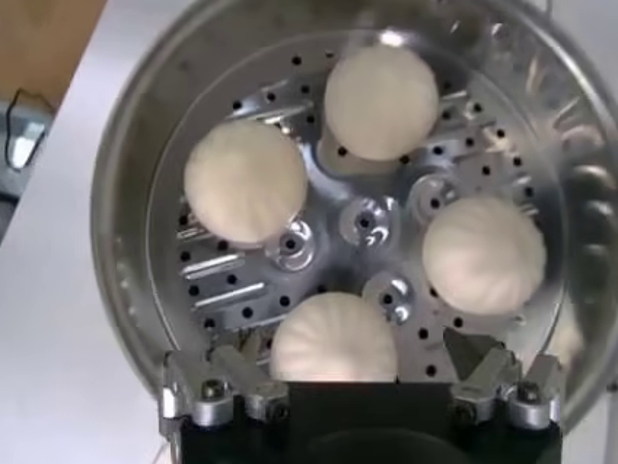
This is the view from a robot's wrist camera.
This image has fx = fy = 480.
- distance the surface at (538, 149) to the surface at (5, 24): 150 centimeters
- deeper object, the surface at (308, 413) vs the surface at (334, 111): the surface at (334, 111)
- measured distance the surface at (308, 413) to the surface at (478, 194): 22 centimeters
